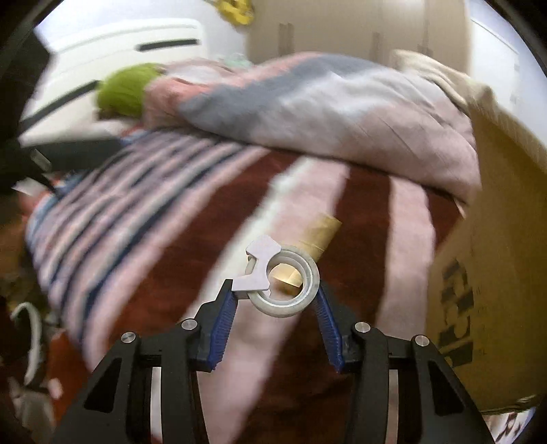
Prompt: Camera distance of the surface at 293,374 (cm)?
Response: 12.4

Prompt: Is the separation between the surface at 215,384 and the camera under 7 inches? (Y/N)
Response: Y

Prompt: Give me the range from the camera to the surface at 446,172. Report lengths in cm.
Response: 23.9

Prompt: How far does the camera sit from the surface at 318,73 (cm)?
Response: 35.5

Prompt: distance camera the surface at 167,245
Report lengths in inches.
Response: 8.2

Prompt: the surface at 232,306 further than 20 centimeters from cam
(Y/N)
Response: N

